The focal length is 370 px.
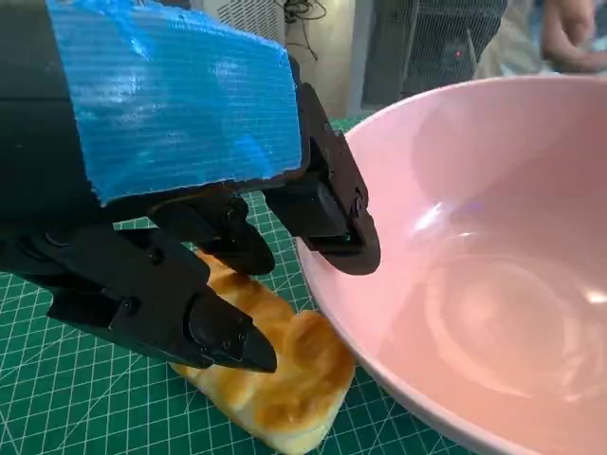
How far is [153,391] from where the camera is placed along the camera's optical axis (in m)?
0.19

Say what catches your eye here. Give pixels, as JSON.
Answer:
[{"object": "oblong bread", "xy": [281, 384]}]

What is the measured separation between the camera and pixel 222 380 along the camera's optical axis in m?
0.16

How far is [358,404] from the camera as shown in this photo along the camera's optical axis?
0.18 metres

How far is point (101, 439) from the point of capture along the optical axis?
17.3 centimetres

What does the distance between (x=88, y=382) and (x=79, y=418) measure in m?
0.02

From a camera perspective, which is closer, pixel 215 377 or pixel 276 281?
pixel 215 377

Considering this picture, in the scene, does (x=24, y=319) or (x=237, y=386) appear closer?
(x=237, y=386)

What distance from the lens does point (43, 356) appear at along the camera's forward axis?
20.1 centimetres

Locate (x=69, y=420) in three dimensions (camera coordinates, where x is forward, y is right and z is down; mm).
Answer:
(179, -113, 93)

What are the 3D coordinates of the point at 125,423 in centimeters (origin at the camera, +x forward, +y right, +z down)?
(17.8, -8.5, 9.4)

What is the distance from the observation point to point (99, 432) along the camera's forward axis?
17.5cm

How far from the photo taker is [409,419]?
7.02 inches

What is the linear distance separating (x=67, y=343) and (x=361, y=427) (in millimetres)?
165

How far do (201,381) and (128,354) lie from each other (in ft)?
0.20

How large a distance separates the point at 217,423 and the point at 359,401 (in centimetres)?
7.0

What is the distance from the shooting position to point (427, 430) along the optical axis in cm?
17.5
